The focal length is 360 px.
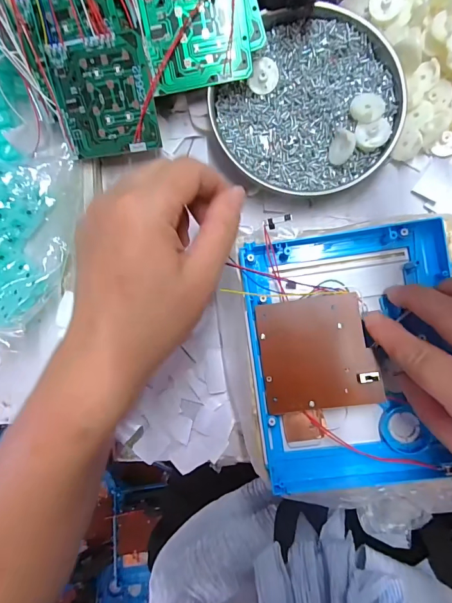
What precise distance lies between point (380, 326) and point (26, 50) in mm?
297

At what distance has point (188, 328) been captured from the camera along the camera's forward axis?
187 millimetres

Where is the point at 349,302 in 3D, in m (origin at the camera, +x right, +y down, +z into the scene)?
(0.082, 0.001, 0.239)

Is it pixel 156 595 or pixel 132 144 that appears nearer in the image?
pixel 132 144

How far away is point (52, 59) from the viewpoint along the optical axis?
249 mm

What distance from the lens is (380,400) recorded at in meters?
0.23

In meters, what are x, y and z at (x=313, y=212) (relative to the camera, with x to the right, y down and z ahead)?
(0.068, -0.069, 0.281)

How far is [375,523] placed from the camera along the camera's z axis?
0.25 m

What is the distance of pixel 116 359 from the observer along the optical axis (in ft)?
0.57

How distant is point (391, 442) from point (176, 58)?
11.64 inches

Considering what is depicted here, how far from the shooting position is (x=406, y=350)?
0.655 ft

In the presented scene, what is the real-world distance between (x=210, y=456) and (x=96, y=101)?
276mm

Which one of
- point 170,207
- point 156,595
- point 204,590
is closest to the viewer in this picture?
point 170,207

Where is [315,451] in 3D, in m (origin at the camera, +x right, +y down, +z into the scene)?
(0.059, 0.099, 0.239)

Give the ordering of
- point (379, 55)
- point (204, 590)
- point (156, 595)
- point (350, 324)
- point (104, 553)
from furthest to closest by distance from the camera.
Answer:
point (104, 553)
point (156, 595)
point (204, 590)
point (379, 55)
point (350, 324)

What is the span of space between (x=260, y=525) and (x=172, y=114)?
1.177ft

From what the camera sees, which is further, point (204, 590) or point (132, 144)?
point (204, 590)

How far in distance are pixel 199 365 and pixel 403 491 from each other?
0.528 feet

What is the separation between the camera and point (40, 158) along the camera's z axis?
28.5 centimetres

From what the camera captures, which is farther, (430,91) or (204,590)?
(204,590)

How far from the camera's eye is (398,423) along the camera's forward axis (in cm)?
24.3

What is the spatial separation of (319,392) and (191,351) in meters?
0.10

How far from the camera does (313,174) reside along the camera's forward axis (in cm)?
27.3
